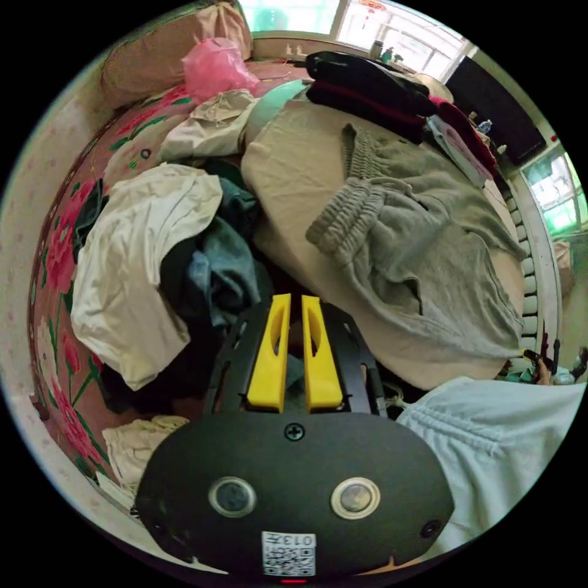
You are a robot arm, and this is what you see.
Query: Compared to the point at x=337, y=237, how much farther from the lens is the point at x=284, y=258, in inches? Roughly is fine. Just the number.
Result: 5
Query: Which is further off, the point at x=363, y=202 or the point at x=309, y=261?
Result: point at x=309, y=261
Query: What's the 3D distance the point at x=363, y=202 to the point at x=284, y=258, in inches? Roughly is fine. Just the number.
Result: 7
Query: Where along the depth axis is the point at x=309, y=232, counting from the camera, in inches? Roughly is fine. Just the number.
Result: 9
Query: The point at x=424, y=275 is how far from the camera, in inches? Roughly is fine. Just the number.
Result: 13
